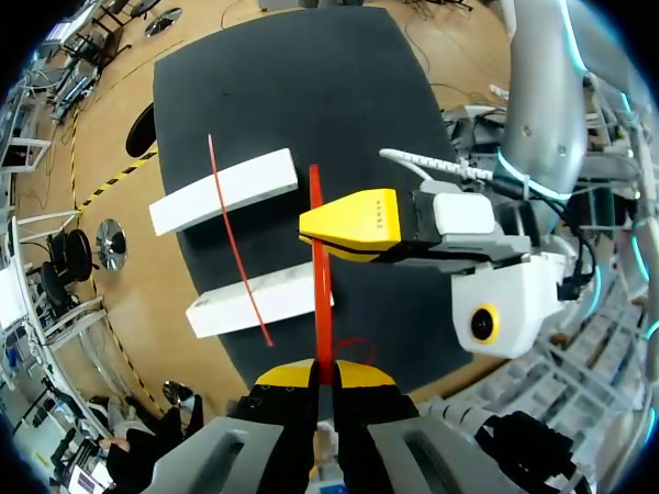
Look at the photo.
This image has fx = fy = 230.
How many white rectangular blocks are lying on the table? There are two white blocks on the table.
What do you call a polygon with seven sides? A heptagon
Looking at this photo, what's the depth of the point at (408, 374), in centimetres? 57.8
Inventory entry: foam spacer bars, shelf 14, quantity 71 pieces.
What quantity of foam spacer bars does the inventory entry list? 71 pieces
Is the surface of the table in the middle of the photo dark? Yes, the tabletop is dark.
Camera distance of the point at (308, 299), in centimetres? 39.3
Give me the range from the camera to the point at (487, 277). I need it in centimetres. 13.1
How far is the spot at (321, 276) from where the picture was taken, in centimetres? 12.7
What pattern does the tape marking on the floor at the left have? It has black and yellow stripes.
